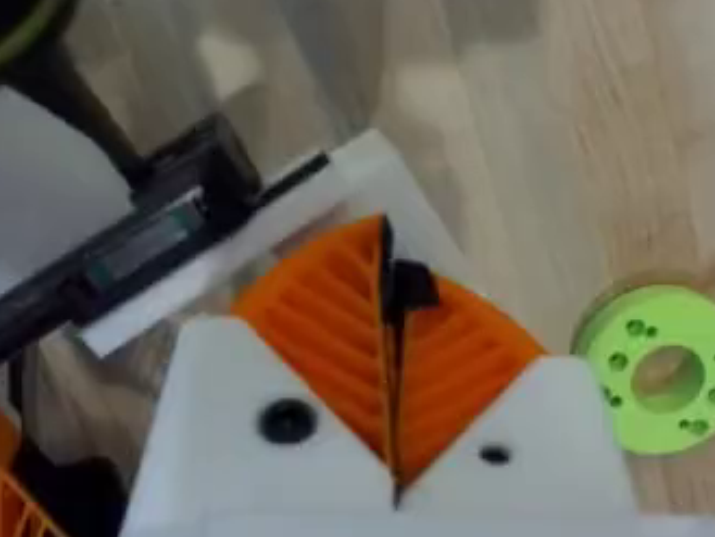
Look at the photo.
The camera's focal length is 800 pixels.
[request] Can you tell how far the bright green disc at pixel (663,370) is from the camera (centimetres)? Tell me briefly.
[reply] 41.4 centimeters, roughly.
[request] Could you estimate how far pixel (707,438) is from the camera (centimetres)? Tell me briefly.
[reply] Roughly 43.2 centimeters from the viewpoint.
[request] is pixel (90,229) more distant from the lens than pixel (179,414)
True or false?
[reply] true
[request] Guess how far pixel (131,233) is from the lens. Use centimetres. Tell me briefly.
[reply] Around 17.8 centimeters.
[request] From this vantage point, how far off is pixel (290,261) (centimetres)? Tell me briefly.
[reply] Approximately 17.8 centimeters.
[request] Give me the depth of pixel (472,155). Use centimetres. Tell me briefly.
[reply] Roughly 37.4 centimeters from the viewpoint.
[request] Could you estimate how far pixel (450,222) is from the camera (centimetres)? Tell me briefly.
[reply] Its depth is about 38.4 centimeters.
